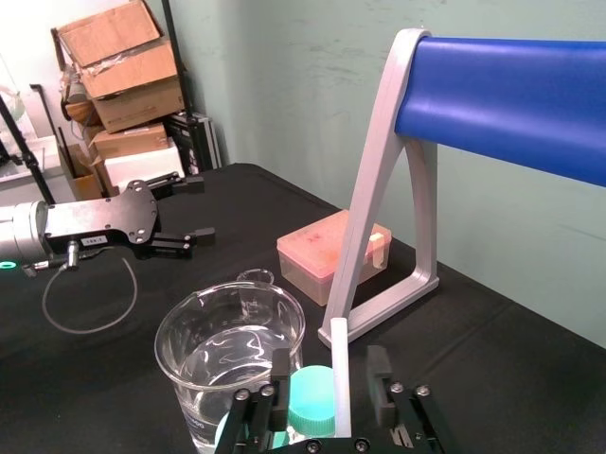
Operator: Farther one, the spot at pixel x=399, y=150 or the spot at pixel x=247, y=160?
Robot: The spot at pixel x=247, y=160.
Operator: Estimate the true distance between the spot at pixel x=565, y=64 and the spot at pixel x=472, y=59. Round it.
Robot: 5 cm.
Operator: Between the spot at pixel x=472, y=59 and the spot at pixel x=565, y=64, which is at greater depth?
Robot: The spot at pixel x=472, y=59.
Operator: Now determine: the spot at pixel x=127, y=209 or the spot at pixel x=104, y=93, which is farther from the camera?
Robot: The spot at pixel x=104, y=93.
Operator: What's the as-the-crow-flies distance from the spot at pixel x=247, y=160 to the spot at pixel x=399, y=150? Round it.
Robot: 130 cm.
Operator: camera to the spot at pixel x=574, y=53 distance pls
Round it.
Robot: 20 cm.
